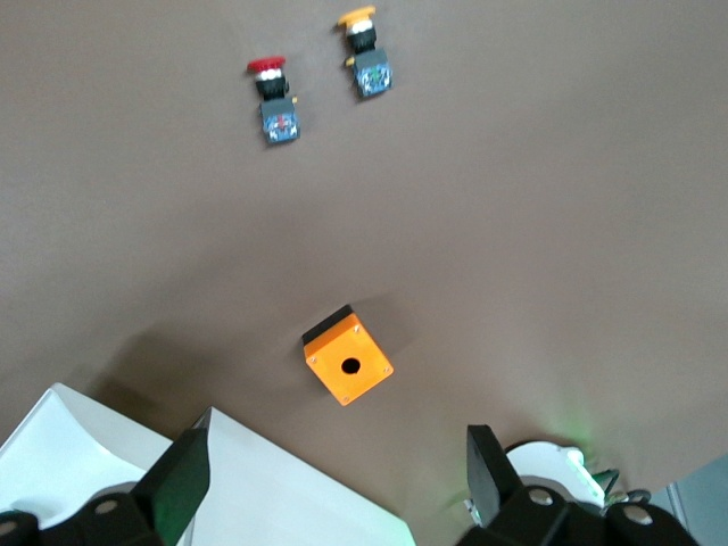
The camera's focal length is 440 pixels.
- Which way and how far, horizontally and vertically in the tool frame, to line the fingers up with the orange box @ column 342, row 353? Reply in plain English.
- Move the gripper 0.012 meters left and 0.064 meters down.
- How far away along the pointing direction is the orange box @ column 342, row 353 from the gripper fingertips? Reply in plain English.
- Close to 0.318 meters.
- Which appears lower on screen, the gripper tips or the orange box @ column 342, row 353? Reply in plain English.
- In the shot, the gripper tips appear lower than the orange box @ column 342, row 353.
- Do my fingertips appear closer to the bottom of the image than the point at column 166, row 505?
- No.
